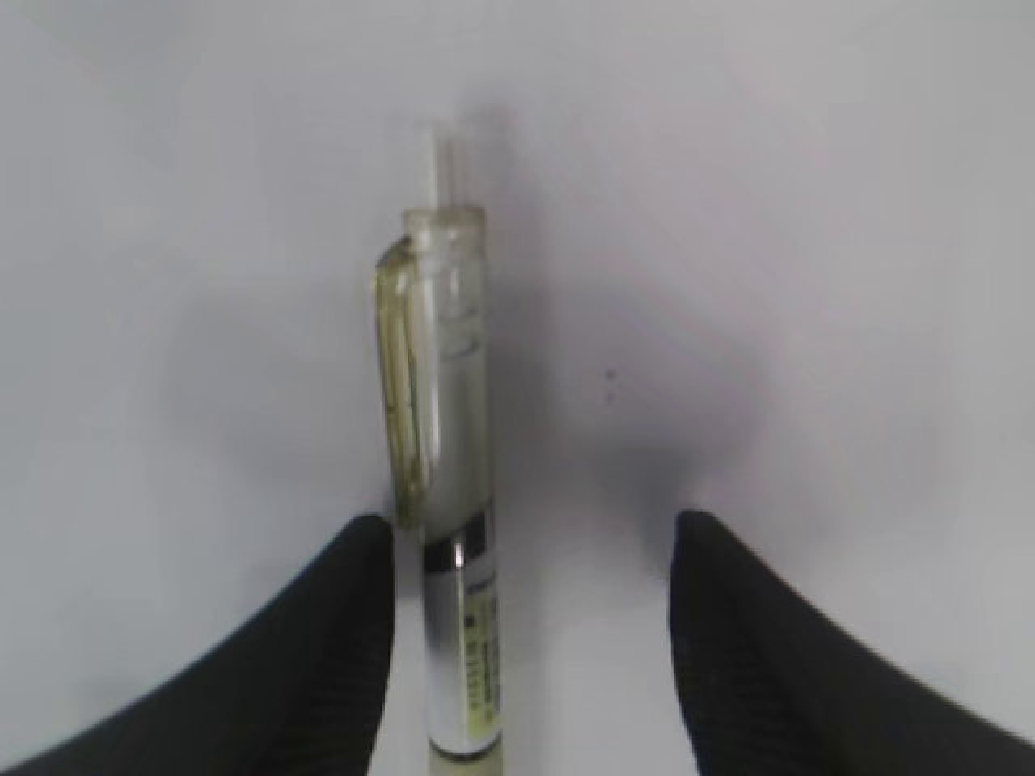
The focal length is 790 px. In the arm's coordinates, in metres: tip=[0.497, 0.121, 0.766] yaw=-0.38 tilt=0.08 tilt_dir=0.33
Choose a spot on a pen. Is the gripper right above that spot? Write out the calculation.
Pen: at (440, 487)
Spot straight below the gripper: (531, 553)
Error right in the picture ≈ -0.013 m
Error up in the picture ≈ 0.016 m
Picture right, in the arm's axes = (cos(yaw), sin(yaw)) = (cos(-0.38), sin(-0.38)) = (0.929, -0.371)
Picture up, in the arm's axes = (-sin(yaw), cos(yaw)) = (0.371, 0.929)
Move = error right × picture right + error up × picture up = -0.013 × (0.929, -0.371) + 0.016 × (0.371, 0.929) = (-0.006, 0.020) m
New position = tip + move = (0.497, 0.121) + (-0.006, 0.020) = (0.491, 0.141) m
Length of the move = √((-0.006)² + 0.020²) = 0.021 m
Lined up (within 0.02 m)? 0.021 ≥ 0.02, so no
